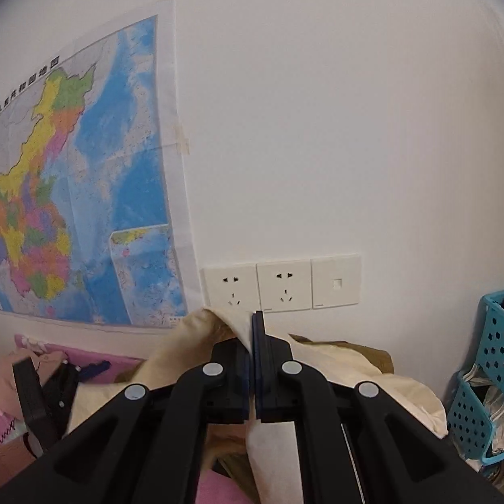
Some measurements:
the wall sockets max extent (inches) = 10.0
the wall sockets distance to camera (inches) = 15.0
